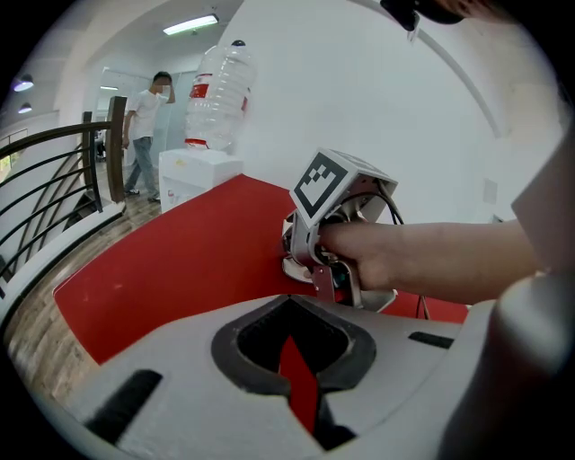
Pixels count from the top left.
The estimated depth of pixel column 282, row 170 from the camera is 68.1 cm.
Looking through the camera, pixel column 384, row 132 is about 53.0 cm away.
Comparing pixel column 294, row 200 with pixel column 228, row 253, the nearer to the camera is pixel column 294, row 200.
From the viewpoint of this photo, pixel column 271, row 132 is 58.8 cm away.
